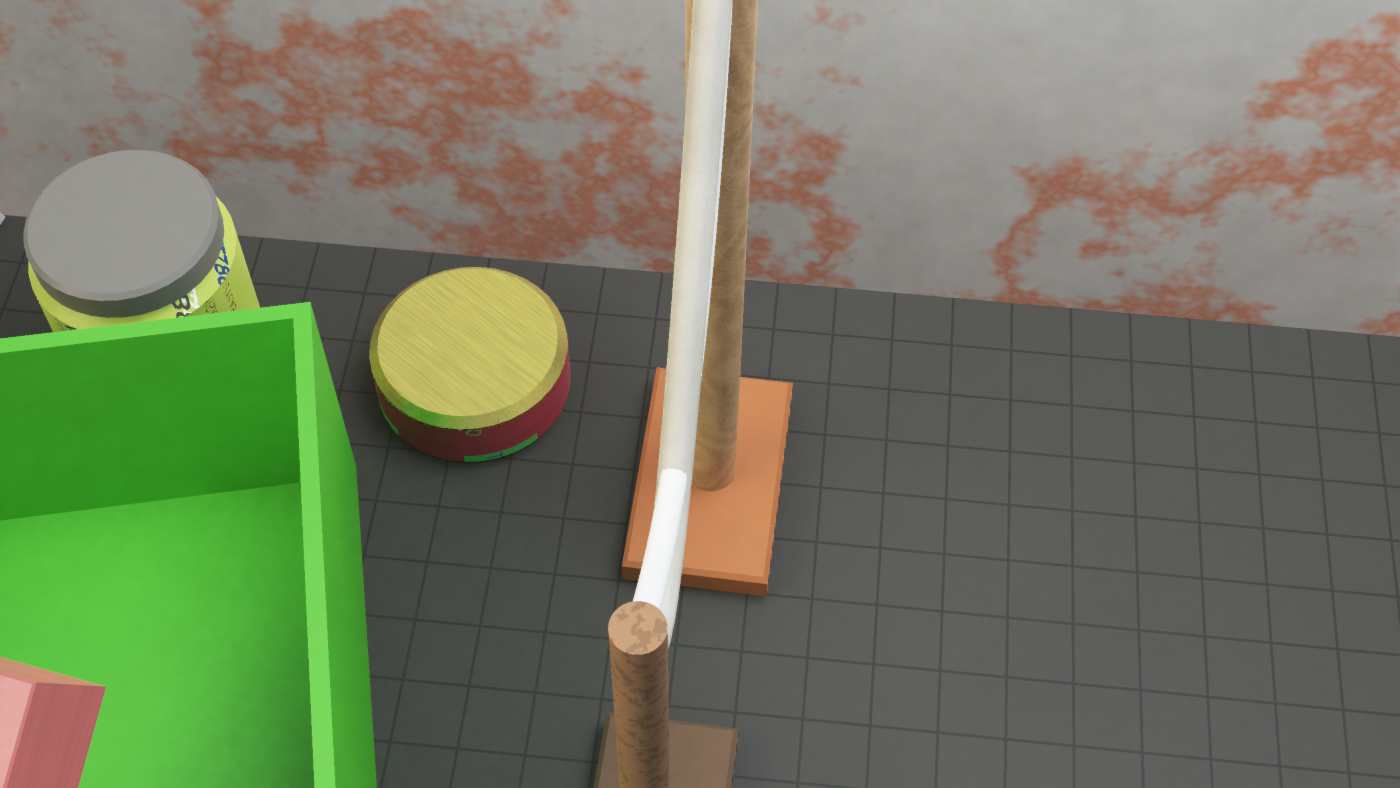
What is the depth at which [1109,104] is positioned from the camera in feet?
3.84

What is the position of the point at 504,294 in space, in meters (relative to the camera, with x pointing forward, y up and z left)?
(0.819, 0.043, 0.085)

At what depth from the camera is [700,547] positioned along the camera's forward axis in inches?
30.48

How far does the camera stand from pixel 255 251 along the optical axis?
875 mm

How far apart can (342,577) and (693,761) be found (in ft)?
0.50

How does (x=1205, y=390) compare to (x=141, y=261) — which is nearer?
(x=141, y=261)

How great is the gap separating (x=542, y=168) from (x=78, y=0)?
31.4cm

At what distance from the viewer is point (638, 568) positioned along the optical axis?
2.529 ft

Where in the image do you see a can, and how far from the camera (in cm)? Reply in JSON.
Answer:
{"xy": [471, 364], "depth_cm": 79.9}

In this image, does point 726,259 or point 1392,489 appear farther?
point 1392,489

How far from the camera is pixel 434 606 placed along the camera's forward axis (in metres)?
0.78

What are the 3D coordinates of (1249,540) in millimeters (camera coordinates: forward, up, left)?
(795, -62, -232)

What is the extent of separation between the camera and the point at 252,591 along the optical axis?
2.542 feet

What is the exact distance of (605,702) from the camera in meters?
0.75

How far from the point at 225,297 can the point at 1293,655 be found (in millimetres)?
454

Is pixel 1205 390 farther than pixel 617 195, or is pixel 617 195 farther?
pixel 617 195

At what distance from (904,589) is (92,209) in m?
0.36

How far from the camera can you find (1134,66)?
3.739ft
